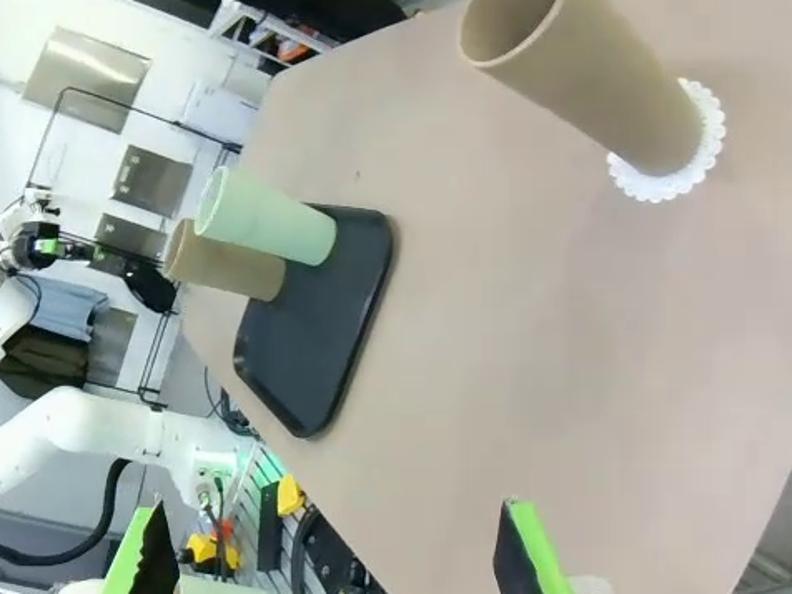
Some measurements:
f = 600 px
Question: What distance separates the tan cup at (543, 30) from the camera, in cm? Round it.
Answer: 25 centimetres

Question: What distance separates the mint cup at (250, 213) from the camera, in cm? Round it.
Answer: 66 centimetres

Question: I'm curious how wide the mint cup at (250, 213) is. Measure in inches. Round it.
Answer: 3 inches

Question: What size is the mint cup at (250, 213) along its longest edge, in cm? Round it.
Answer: 17 centimetres

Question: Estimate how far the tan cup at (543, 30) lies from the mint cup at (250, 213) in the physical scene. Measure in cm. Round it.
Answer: 46 centimetres

